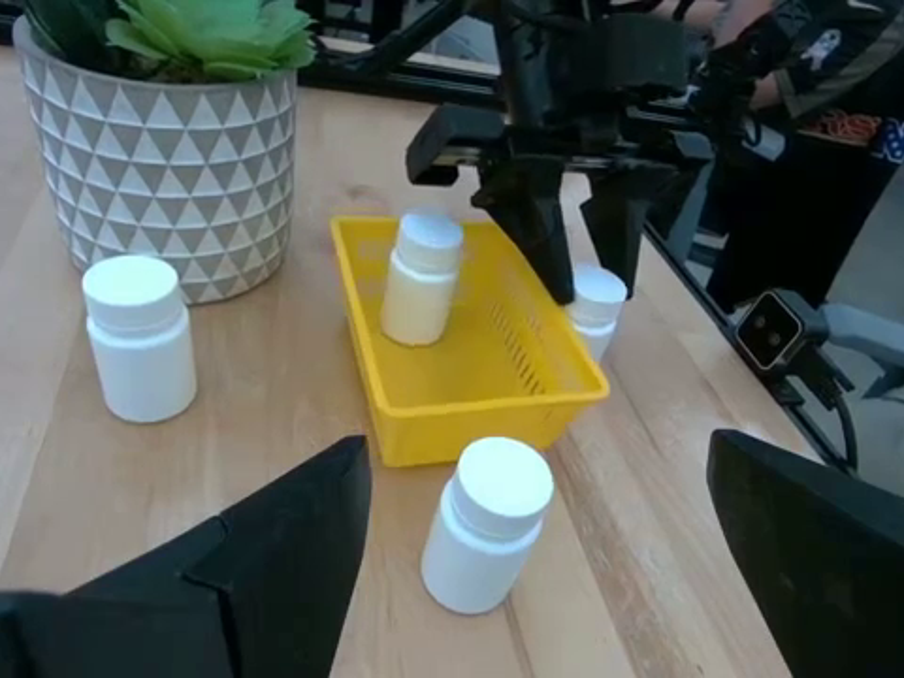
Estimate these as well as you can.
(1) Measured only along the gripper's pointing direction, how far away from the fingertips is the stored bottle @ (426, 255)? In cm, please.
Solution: Approx. 23.4 centimetres.
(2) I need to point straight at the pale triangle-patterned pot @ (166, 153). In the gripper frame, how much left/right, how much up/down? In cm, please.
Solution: The gripper should go 16.1 centimetres to the left and 4.3 centimetres up.
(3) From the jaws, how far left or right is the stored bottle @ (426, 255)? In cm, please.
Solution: Around 4.0 centimetres to the left.
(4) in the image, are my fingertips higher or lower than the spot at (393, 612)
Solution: The fingertips are higher in the image.
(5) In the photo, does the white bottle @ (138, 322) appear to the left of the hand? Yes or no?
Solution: Yes
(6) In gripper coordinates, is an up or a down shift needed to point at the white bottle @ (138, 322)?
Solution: In the tool frame, pointing straight at the white bottle @ (138, 322) requires the gripper to move down.
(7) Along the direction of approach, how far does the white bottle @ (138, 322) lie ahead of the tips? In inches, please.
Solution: Something like 5.6 inches.
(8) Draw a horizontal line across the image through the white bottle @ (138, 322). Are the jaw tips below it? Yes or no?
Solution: Yes.
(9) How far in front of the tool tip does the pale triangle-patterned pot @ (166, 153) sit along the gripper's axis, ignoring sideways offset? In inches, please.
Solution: Around 8.1 inches forward.
